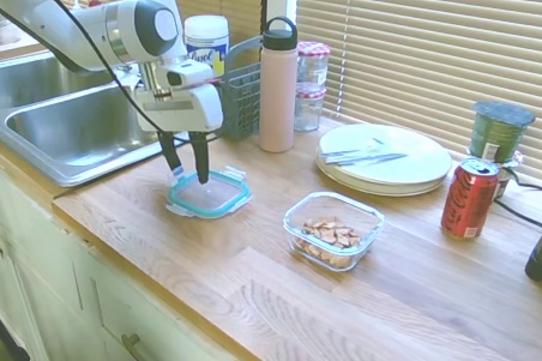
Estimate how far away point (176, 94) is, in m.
0.770
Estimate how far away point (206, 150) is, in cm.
82.0
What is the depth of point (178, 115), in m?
0.802
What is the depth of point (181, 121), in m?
0.801
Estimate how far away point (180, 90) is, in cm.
75.9
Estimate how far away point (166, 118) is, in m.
0.829
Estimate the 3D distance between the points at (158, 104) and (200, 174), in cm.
14.5
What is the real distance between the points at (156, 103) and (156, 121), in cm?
3.4
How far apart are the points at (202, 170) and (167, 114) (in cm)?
11.6
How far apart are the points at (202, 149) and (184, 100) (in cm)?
9.0
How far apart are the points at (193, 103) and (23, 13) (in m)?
0.283
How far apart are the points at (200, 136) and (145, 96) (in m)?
0.139
